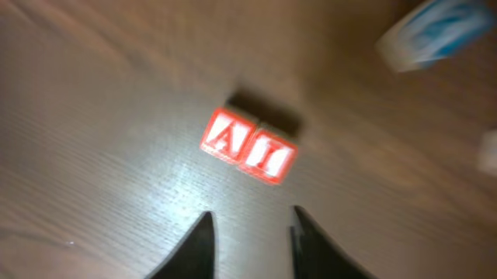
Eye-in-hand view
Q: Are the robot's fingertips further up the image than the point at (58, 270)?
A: yes
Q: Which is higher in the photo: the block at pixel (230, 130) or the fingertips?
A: the block at pixel (230, 130)
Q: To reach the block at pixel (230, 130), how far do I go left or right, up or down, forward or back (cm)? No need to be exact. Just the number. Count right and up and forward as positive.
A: [-1, 1, 8]
